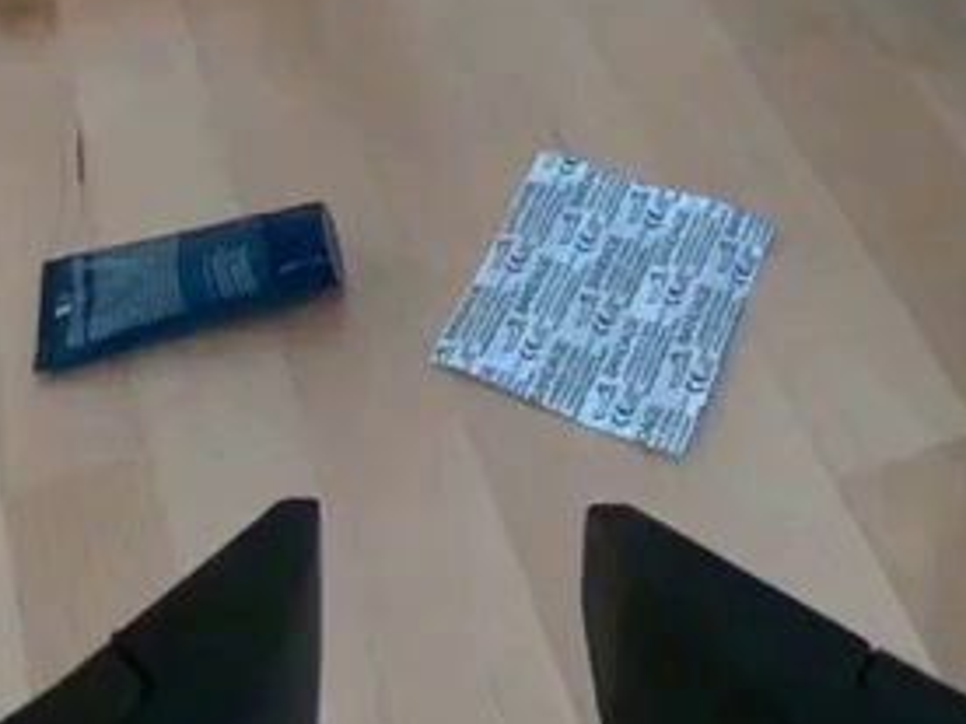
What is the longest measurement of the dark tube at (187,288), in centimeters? 10.2 centimeters
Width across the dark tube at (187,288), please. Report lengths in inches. 1.3 inches
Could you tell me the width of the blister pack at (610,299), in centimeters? 8.0 centimeters
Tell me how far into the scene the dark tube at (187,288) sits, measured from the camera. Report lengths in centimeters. 35.8 centimeters
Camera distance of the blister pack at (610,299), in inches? 14.2 inches
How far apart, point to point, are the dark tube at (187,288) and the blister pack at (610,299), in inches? 5.3 inches
